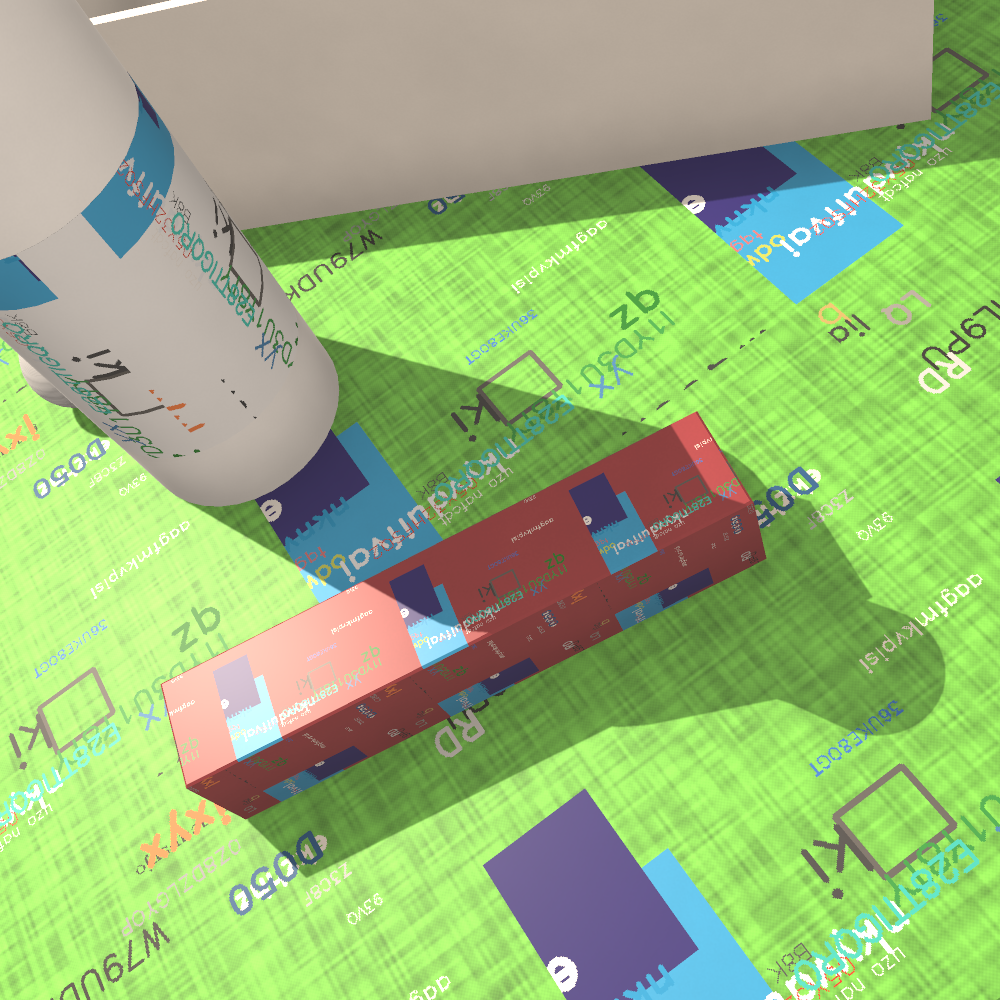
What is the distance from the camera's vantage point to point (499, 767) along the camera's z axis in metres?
0.402

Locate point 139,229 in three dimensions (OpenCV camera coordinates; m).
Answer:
(-0.111, -0.083, 0.372)

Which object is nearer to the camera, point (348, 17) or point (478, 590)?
point (478, 590)

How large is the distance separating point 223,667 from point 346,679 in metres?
0.045

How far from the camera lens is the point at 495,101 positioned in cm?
48.1

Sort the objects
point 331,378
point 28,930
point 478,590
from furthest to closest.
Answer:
point 331,378
point 28,930
point 478,590

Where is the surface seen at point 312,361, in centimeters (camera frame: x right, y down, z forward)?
(-7.4, -5.4, 47.4)

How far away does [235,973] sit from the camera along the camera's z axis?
0.395 m

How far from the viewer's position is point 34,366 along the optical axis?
0.414 meters

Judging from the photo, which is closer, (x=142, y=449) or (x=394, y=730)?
(x=394, y=730)

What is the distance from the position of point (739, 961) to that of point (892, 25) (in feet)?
1.070

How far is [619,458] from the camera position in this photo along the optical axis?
394 mm

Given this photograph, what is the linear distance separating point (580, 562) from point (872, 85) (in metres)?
0.229

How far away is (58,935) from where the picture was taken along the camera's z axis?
420 millimetres

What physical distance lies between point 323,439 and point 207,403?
0.065 metres

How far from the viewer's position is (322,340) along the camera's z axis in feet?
1.684

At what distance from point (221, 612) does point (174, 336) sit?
11.5cm

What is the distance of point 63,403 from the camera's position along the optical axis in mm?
513

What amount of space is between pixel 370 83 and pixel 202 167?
0.093 meters

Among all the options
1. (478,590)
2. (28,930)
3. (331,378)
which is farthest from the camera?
(331,378)

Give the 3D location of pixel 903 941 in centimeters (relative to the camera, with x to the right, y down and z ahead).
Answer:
(11.5, 12.6, 34.4)

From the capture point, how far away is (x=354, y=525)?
0.464 m
